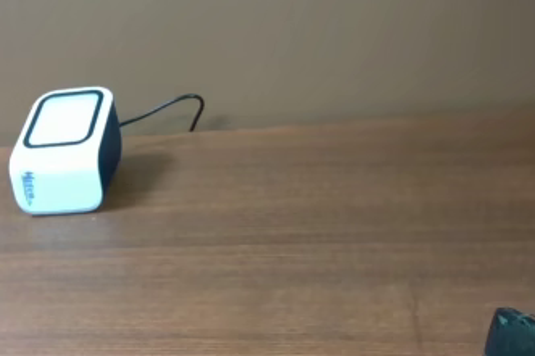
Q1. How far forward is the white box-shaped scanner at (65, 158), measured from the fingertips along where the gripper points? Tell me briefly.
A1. I'd say 36.4 cm.

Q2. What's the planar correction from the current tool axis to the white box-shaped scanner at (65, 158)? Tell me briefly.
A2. Go 16.0 cm left and 14.7 cm down.

